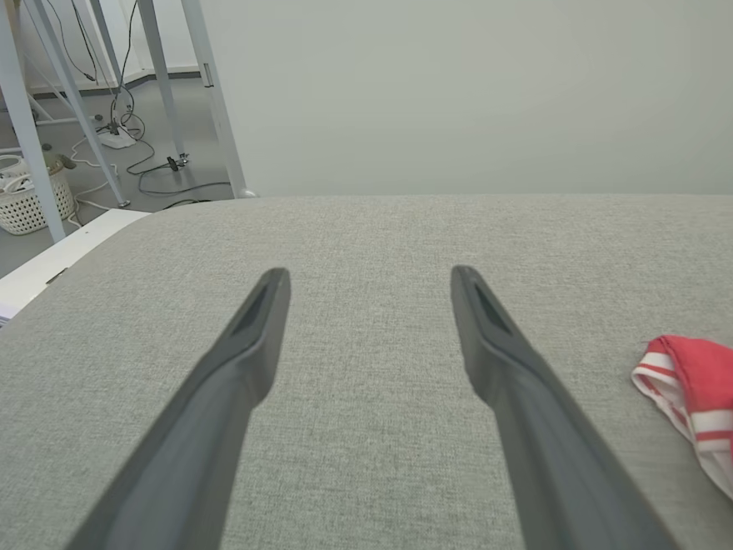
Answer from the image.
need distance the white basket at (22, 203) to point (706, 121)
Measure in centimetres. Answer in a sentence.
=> The distance is about 158.8 centimetres.
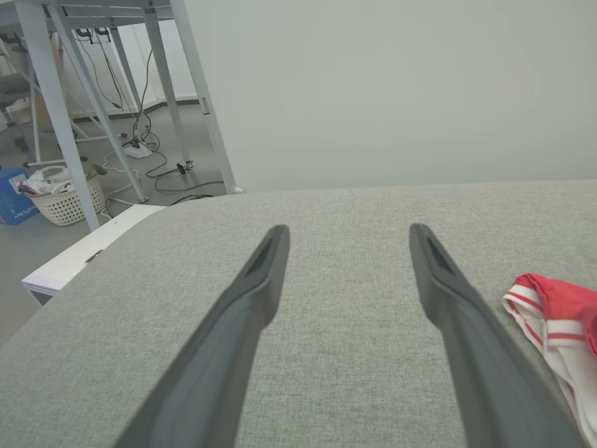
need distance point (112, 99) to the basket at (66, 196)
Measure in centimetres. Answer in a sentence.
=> The distance is about 173.0 centimetres.
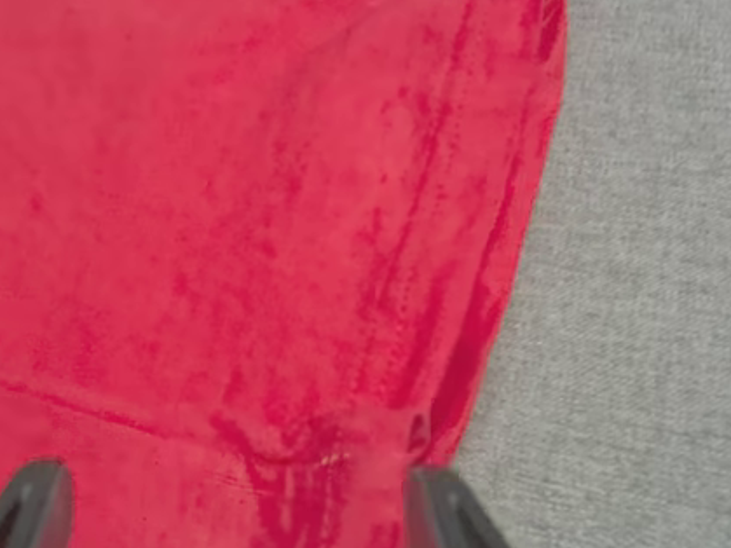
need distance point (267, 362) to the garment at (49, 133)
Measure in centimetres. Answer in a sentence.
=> The distance is about 8.8 centimetres.
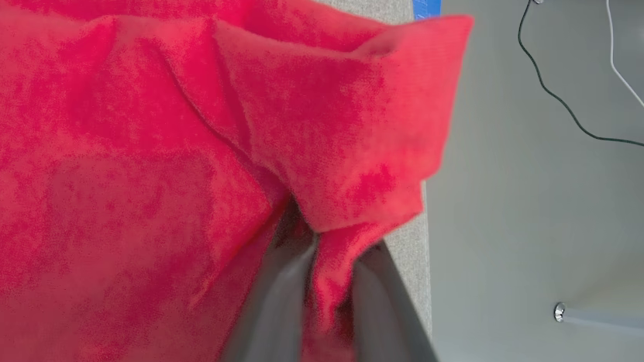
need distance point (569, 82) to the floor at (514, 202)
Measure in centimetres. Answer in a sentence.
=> The distance is about 38.5 centimetres.
